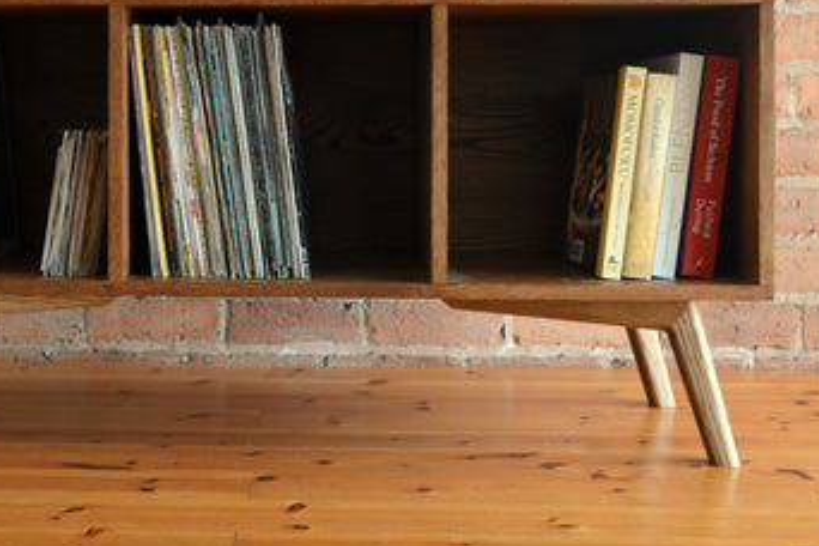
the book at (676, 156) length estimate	28 cm
